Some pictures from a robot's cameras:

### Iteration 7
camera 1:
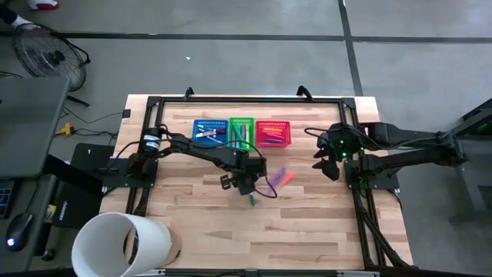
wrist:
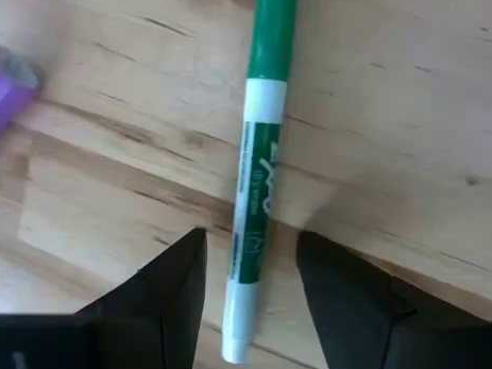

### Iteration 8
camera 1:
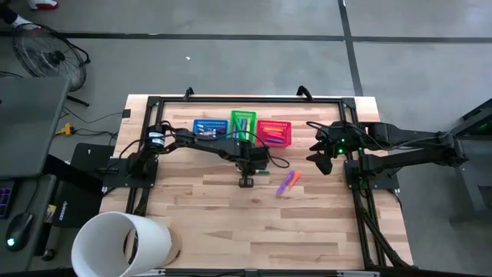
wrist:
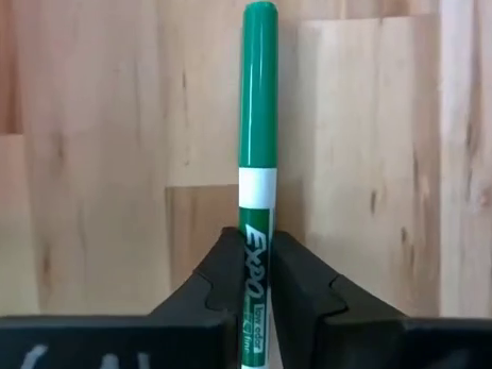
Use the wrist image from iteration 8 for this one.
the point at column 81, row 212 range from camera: 8.0 cm
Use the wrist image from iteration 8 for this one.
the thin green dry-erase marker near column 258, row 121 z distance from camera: 8.1 cm
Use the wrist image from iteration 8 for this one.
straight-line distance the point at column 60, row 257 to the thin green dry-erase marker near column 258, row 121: 5.8 cm
